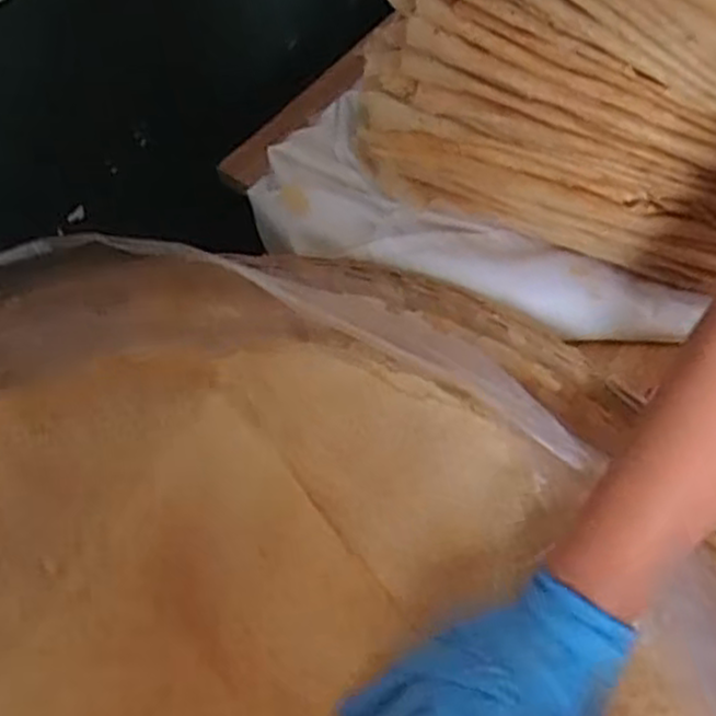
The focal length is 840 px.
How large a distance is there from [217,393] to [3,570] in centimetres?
16.1

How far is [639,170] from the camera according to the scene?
21.38 inches

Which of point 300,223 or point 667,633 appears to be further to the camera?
point 300,223

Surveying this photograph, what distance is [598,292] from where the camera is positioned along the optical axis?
1.908ft

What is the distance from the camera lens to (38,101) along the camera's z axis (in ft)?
1.971

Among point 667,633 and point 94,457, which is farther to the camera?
point 94,457

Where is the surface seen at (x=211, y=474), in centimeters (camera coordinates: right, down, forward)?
(-9.2, 7.2, 53.9)

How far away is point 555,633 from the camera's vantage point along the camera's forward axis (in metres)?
0.441

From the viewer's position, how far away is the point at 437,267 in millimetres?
585

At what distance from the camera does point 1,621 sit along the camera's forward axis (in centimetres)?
49.4

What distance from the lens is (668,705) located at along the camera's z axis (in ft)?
1.578

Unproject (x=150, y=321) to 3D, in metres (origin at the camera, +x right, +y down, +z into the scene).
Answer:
(-0.141, -0.026, 0.572)

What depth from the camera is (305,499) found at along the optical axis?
0.539 metres

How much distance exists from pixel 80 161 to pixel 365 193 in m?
0.232

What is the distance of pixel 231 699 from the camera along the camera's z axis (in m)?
0.479

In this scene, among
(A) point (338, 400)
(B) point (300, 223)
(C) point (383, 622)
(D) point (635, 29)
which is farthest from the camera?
(B) point (300, 223)

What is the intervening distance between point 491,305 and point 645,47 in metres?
0.189

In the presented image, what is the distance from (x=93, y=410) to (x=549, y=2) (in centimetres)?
38.2

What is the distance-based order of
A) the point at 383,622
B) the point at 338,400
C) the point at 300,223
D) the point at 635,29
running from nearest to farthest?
1. the point at 635,29
2. the point at 383,622
3. the point at 338,400
4. the point at 300,223

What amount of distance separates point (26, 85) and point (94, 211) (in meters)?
0.140

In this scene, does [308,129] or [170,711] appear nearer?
[170,711]

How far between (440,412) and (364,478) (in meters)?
0.065

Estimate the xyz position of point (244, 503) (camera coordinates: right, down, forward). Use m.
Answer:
(-0.070, 0.089, 0.533)
